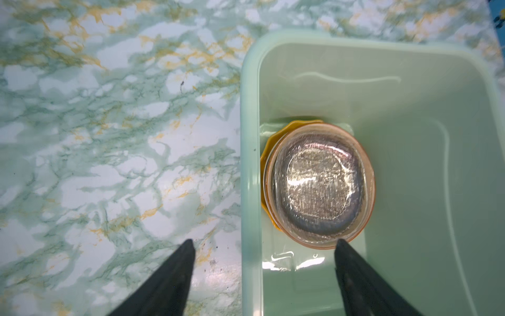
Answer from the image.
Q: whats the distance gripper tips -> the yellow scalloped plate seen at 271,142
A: approx. 20.5 centimetres
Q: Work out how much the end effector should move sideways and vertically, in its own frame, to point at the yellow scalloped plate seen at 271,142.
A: 1.8 centimetres right; 3.5 centimetres down
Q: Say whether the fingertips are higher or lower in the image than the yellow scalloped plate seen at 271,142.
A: lower
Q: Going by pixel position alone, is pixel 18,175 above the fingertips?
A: yes
